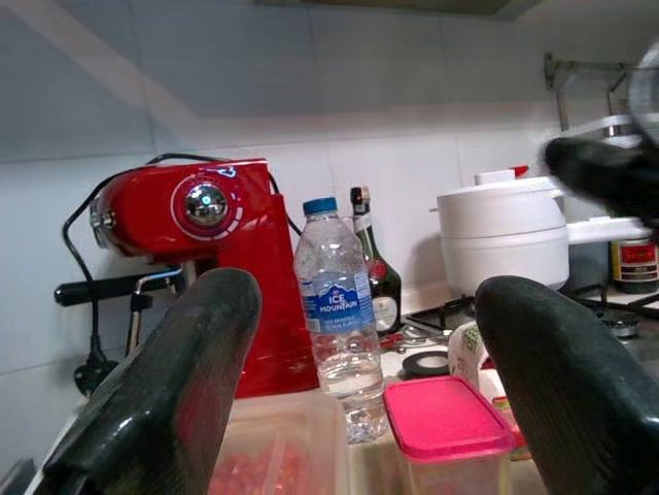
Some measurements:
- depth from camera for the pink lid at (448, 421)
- 252 millimetres
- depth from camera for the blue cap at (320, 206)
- 367 millimetres
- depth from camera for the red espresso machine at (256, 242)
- 480 millimetres
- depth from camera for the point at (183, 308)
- 75 millimetres
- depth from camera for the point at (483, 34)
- 840 millimetres
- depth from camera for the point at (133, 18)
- 588 millimetres
